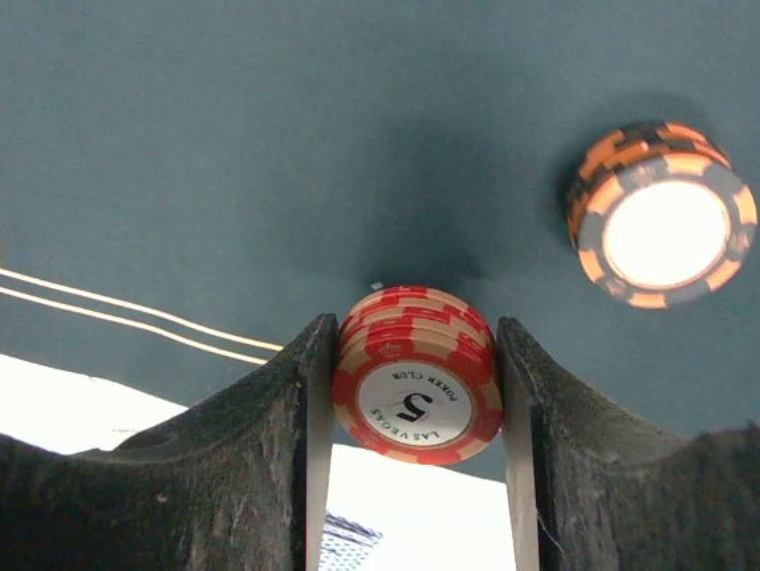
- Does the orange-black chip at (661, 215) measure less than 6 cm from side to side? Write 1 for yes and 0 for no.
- 1
